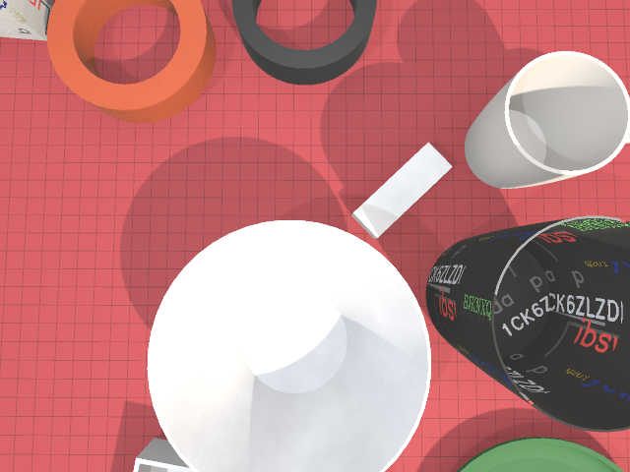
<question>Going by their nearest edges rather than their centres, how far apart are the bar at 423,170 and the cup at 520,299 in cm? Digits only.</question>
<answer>4.1</answer>
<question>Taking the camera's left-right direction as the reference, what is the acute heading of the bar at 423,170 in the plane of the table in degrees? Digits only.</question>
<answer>43</answer>
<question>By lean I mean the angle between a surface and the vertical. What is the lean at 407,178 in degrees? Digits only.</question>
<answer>90</answer>
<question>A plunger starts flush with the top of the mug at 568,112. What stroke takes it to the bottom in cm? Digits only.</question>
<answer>6.4</answer>
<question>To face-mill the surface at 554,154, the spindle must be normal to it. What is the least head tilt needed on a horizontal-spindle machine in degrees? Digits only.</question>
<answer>7</answer>
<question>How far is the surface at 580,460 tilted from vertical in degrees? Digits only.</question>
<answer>69</answer>
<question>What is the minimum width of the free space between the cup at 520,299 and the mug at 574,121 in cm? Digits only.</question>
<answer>2.9</answer>
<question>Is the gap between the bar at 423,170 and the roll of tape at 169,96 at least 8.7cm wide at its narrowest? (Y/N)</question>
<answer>Y</answer>
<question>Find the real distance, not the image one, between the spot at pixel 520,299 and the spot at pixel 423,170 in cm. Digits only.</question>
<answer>11.6</answer>
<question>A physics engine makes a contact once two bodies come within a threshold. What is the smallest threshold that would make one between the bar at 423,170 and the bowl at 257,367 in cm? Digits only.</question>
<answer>3.7</answer>
